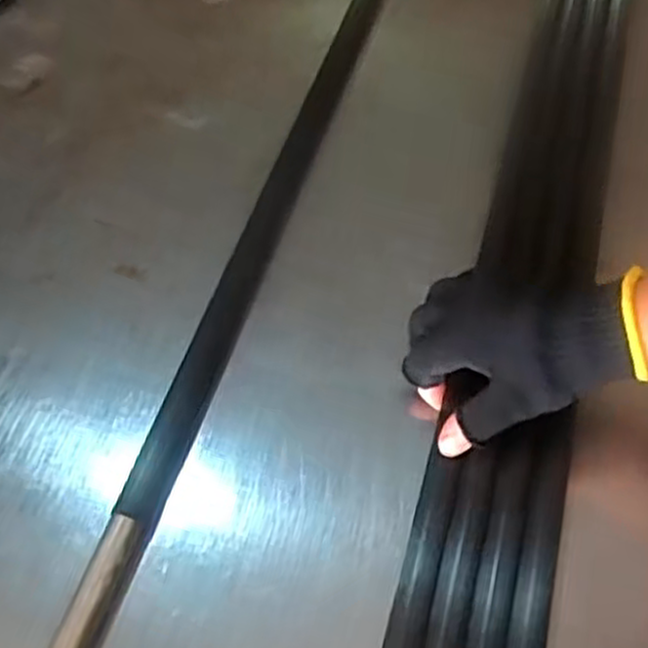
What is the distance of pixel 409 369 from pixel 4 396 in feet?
0.847

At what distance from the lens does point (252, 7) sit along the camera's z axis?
2.347 ft

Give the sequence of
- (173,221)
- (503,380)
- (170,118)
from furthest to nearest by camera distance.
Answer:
1. (170,118)
2. (173,221)
3. (503,380)

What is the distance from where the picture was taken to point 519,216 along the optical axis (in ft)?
2.776

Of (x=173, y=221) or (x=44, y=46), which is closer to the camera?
(x=173, y=221)

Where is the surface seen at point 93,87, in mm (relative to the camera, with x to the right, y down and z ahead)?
(-199, -207, 672)

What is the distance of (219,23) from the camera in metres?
0.706

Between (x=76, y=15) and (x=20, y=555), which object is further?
(x=76, y=15)

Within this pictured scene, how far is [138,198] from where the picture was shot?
590 mm

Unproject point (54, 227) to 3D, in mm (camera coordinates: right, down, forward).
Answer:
(-197, -72, 577)

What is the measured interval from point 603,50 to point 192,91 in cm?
39.4

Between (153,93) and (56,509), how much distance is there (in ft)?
1.161

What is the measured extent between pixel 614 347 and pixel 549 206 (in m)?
0.462

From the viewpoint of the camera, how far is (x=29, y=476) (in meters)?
0.480

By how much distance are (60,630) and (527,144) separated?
2.042 feet

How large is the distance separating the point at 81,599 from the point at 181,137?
35.9cm

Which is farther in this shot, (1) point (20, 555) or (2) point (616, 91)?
(2) point (616, 91)

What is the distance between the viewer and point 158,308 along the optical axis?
0.534m

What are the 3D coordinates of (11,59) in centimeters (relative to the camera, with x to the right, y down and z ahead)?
(-27.9, -23.8, 69.5)

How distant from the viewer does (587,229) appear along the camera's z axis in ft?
2.830

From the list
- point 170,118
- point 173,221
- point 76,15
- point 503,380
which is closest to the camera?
point 503,380

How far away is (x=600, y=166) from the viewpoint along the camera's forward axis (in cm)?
81.6

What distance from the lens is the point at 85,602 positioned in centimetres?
43.2
